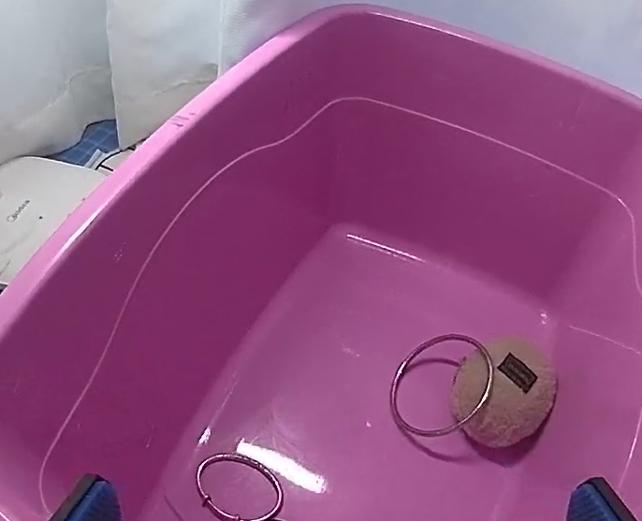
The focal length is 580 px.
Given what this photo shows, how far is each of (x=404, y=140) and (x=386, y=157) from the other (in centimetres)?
2.0

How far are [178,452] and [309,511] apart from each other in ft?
0.29

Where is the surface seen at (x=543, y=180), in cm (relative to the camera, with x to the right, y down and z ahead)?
(14.7, -5.5, 36.2)

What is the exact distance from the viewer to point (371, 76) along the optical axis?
14.56 inches

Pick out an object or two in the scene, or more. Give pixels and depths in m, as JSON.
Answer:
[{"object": "beige plush disc", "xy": [518, 394], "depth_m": 0.329}]

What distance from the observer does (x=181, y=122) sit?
0.25 metres

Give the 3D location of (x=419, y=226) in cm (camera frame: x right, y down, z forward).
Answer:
(7.5, -2.6, 43.8)

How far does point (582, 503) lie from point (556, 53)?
31.5 cm

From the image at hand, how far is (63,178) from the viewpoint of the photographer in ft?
1.58

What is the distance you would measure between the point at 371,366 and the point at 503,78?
0.689 ft

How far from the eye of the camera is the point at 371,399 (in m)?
0.37

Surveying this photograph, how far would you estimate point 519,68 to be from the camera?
325 mm

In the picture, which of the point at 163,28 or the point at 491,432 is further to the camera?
the point at 163,28

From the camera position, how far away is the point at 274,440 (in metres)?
0.35

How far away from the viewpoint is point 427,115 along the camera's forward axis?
37.5 centimetres

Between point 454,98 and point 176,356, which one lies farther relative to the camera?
point 454,98

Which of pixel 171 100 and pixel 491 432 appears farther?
pixel 171 100

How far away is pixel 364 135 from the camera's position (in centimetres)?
40.2
